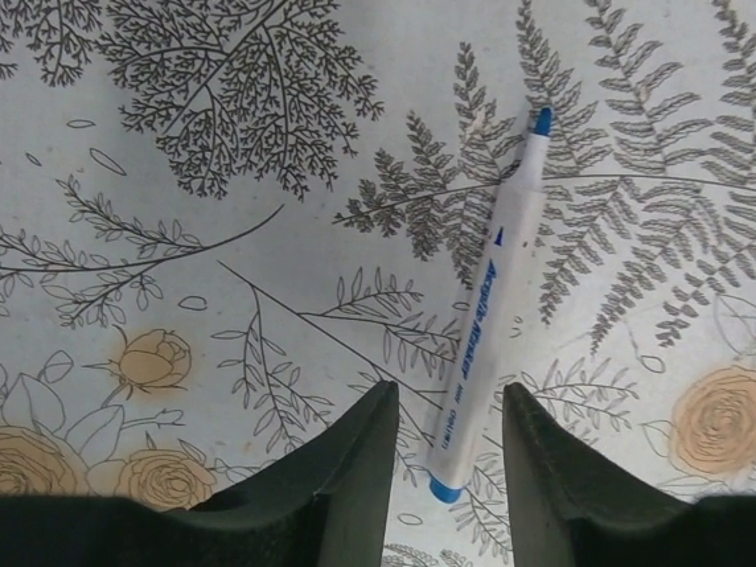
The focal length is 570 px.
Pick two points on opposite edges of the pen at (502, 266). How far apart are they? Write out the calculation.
True size ~ 11.1 cm
Edges: (441, 500), (544, 109)
Size in the image = sqrt((544 - 441)**2 + (500 - 109)**2) = 404 px
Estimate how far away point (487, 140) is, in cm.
14.6
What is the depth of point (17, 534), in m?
0.03
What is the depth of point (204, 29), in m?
0.13
